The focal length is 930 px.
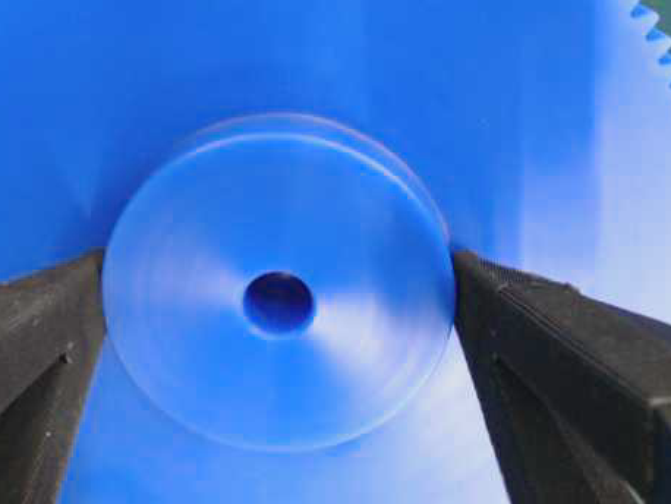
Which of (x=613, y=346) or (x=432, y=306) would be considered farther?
(x=432, y=306)

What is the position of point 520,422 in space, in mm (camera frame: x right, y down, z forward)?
(27, 25, 137)

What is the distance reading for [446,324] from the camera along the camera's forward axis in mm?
167

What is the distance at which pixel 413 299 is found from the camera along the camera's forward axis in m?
0.165

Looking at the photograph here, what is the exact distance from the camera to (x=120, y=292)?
0.156 m

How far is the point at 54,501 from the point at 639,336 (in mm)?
81

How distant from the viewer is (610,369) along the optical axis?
103mm

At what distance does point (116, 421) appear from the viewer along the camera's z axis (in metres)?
0.197

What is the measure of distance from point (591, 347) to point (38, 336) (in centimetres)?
7.1

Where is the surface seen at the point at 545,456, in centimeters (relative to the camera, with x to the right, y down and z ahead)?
(3.0, 2.9, 13.2)

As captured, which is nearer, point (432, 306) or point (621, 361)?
point (621, 361)

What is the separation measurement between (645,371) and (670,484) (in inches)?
0.64

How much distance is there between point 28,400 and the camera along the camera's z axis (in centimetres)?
11.7

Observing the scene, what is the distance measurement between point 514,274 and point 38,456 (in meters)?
0.076

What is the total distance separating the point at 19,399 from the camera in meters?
0.114

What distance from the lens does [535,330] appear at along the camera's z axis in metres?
0.122
